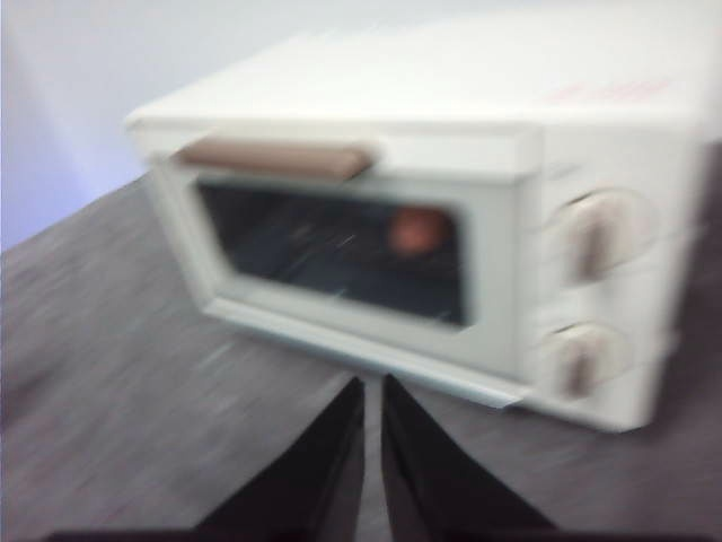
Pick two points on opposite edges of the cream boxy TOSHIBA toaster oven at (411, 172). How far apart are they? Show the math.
Real size ≈ 27.2 cm
Opposite edges: (384, 371), (432, 23)
Size in pixels = √((432 − 384)² + (371 − 23)²) = 351 px
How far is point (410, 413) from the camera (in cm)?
9.9
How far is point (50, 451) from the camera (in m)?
0.397
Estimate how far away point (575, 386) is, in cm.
26.2
